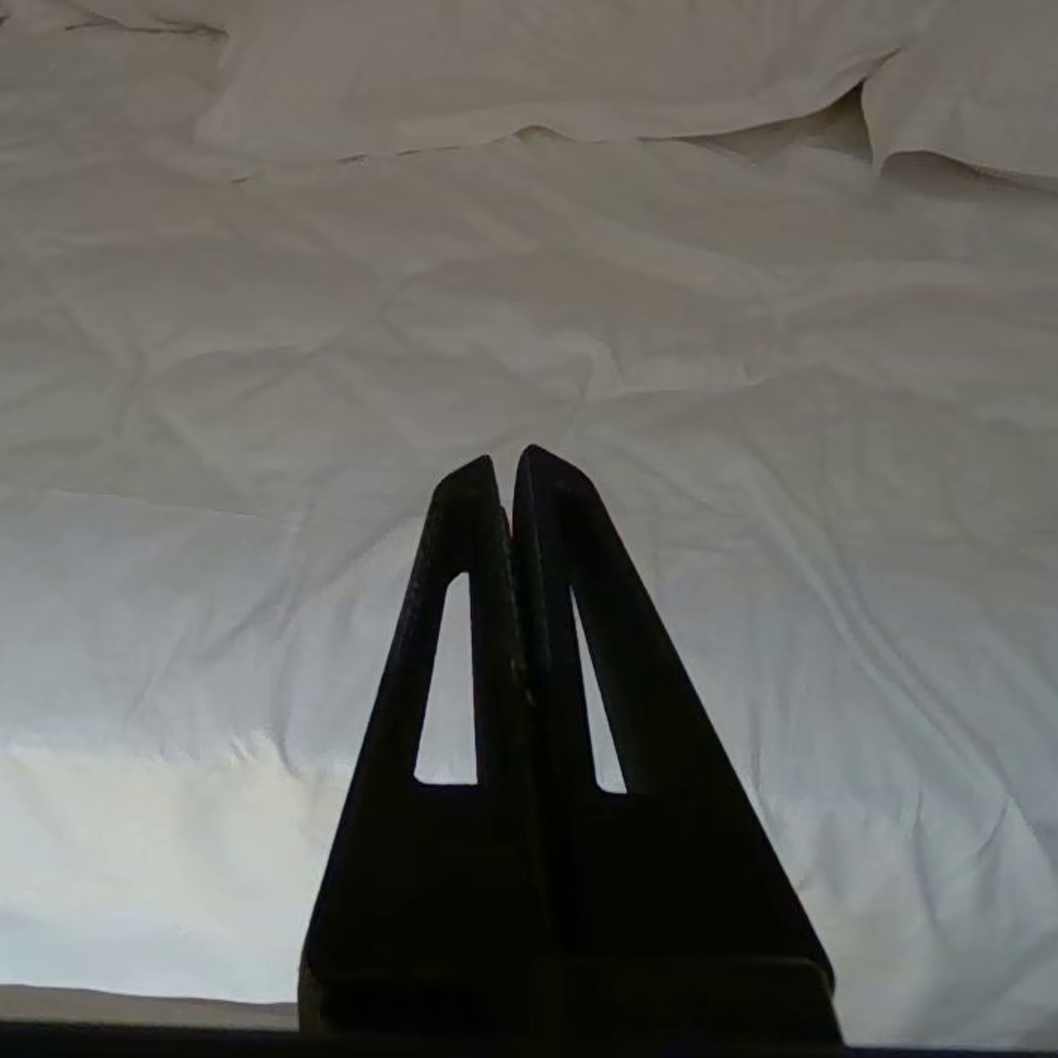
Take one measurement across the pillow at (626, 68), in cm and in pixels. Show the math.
Real size ≈ 59.8 cm
Edge pixels: (223, 68), (870, 68)
Size in the image = 870 − 223 = 647 px
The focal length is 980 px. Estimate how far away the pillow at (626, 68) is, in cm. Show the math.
Distance = focal length × real size / size in the image = 980 × 59.8 / 647 = 90.6 cm
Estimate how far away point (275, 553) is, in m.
0.550
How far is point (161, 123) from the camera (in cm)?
97.8
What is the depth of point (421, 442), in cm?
61.4
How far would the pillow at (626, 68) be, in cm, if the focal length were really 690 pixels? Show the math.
Distance = focal length × real size / size in the image = 690 × 59.8 / 647 = 63.8 cm
